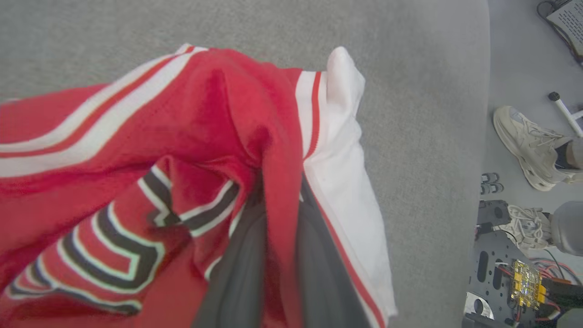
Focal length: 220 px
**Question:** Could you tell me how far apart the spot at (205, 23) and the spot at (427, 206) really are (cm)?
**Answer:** 23.6 centimetres

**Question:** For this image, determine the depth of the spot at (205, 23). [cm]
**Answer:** 17.3 centimetres

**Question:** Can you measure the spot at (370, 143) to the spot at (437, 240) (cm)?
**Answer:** 9.9 centimetres

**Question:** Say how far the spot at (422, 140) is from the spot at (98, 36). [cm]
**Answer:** 27.5 centimetres

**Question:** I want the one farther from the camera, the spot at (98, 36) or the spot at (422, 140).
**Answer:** the spot at (422, 140)

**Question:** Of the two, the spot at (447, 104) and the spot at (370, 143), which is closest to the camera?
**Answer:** the spot at (370, 143)

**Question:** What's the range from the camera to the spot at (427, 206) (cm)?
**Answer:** 18.9 centimetres

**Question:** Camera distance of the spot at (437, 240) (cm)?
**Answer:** 18.4 centimetres

